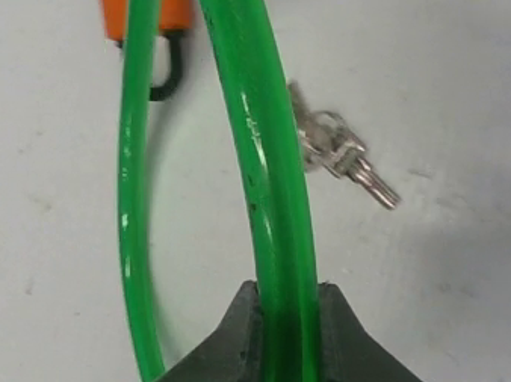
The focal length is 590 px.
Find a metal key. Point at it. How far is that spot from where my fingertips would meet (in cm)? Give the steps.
Where the fingertips would meet: at (294, 295), depth ≈ 14.9 cm
Metal key: at (333, 147), depth ≈ 25.2 cm
Ahead = object depth − fingertip depth = 25.2 − 14.9 = 10.3 cm
Right of the fingertips ≈ 1.6 cm
Down from the fingertips ≈ -5.1 cm
Total distance = √(ahead² + right² + down²) = √(10.3² + 1.6² + (-5.1)²) = 11.6 cm
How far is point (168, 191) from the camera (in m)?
0.287
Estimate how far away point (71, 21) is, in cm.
30.3
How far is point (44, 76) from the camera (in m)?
0.312
